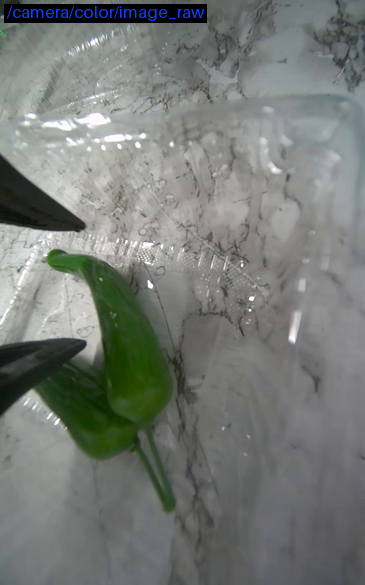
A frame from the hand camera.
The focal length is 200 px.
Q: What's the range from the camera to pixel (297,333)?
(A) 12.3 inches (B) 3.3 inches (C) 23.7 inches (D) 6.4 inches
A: (B) 3.3 inches
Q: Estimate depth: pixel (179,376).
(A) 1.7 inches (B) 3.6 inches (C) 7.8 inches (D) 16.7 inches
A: (B) 3.6 inches
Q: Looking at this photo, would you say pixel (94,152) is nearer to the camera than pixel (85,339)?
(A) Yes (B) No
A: (B) No
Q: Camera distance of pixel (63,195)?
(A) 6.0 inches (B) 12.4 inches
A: (A) 6.0 inches
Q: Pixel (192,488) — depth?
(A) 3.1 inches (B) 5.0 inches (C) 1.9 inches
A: (A) 3.1 inches
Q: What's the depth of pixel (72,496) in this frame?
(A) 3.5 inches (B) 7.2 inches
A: (A) 3.5 inches
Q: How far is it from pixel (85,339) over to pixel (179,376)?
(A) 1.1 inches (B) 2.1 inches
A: (B) 2.1 inches
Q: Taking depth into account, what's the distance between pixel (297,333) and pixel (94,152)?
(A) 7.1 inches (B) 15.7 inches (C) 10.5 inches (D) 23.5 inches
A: (A) 7.1 inches
